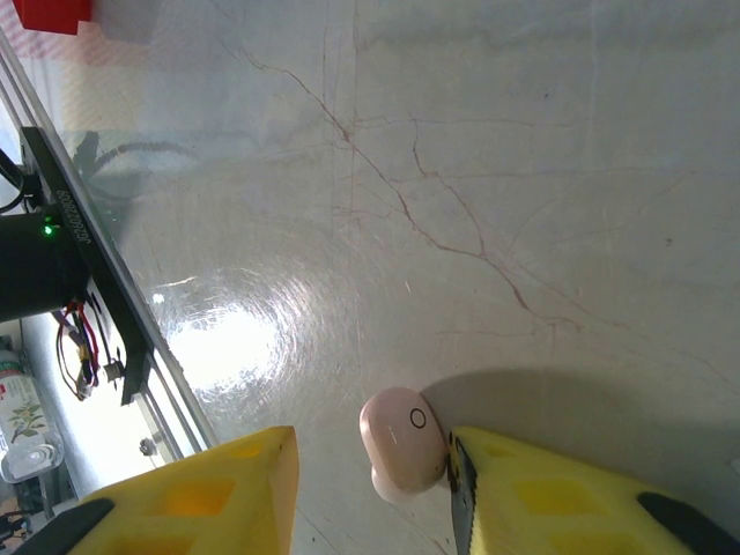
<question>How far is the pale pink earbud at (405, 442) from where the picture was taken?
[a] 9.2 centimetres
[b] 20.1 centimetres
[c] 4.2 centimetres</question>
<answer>a</answer>
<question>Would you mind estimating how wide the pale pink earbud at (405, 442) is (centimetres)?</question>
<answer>1.6 centimetres.</answer>
